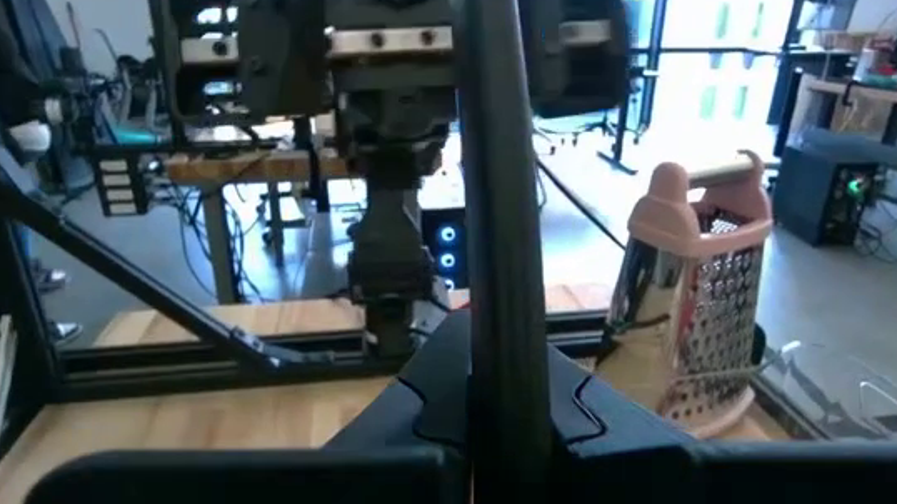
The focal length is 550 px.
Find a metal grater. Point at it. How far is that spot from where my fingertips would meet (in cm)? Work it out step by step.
Where the fingertips would meet: pixel (487, 337), depth ≈ 10.9 cm
Metal grater: pixel (681, 364), depth ≈ 45.8 cm
Forward = object depth - fingertip depth = 45.8 - 10.9 = 34.9 cm
Right of the fingertips ≈ 19.8 cm
Down from the fingertips ≈ 8.3 cm
Distance = √(forward² + right² + down²) = √(34.9² + 19.8² + 8.3²) = 41.0 cm
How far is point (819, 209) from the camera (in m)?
2.95
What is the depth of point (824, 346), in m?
2.12
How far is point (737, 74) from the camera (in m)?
4.22
